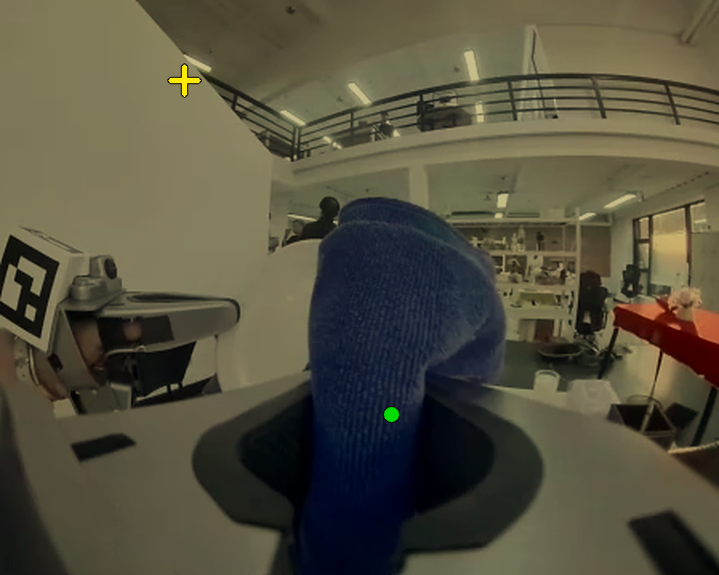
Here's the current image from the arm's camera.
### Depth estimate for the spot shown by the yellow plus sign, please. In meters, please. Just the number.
1.19

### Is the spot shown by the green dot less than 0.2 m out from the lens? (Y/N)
Y

